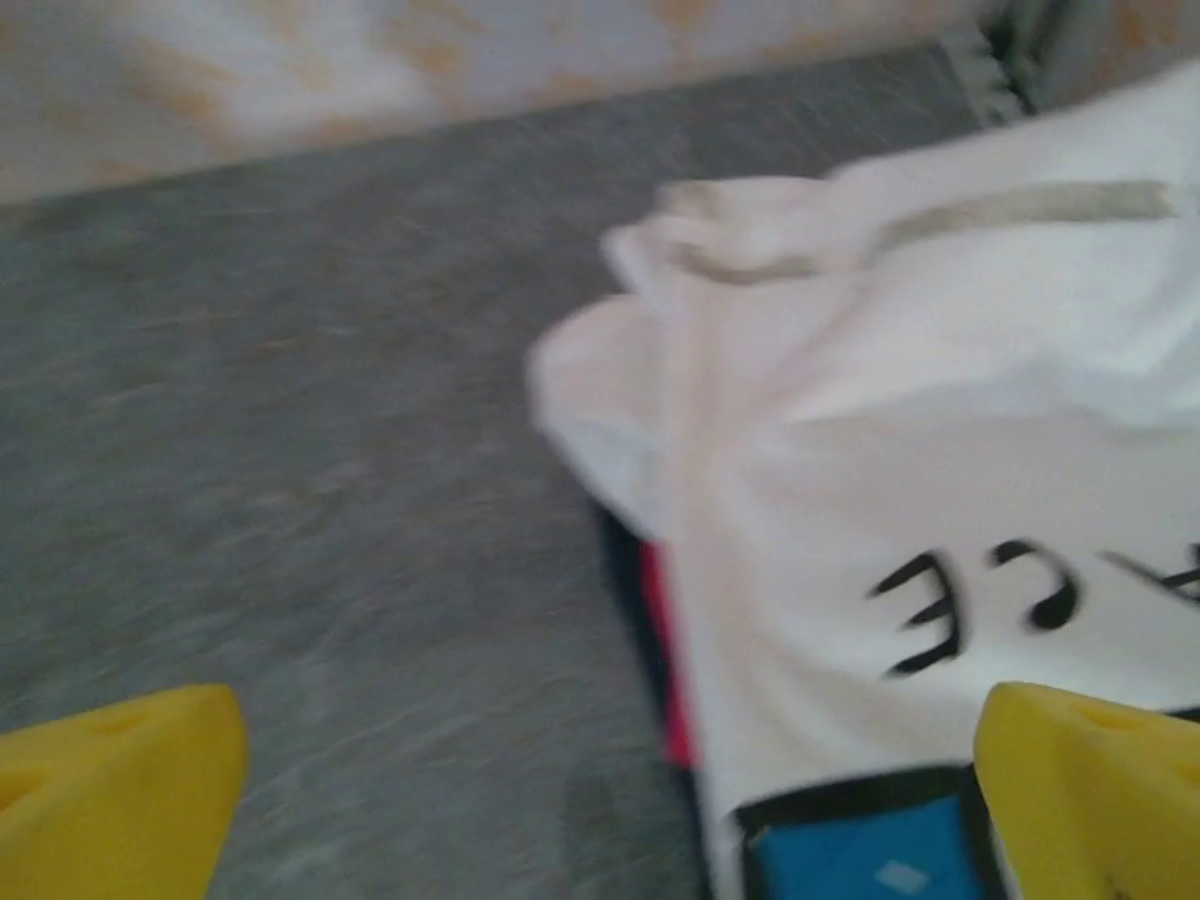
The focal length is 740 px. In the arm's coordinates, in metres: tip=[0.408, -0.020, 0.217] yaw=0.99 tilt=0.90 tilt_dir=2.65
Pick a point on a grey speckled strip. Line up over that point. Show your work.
Grey speckled strip: at (1077, 195)
Where the gripper would land: (673, 767)
Error right in the image: about 0.124 m
Error up in the image: about 0.142 m
Image right, in the arm's axes = (cos(yaw), sin(yaw)) = (cos(0.99), sin(0.99)) = (0.549, 0.836)
Image up, in the arm's axes = (-sin(yaw), cos(yaw)) = (-0.836, 0.549)
Move = error right * image right + error up * image up = 0.124 * (0.549, 0.836) + 0.142 * (-0.836, 0.549) = (-0.051, 0.182) m
Goal = tip + move = (0.408, -0.020) + (-0.051, 0.182) = (0.357, 0.162) m
Length of the move = sqrt((-0.051)^2 + 0.182^2) = 0.189 m
Already lined up (within 0.02 m)? 0.189 >= 0.02, so no
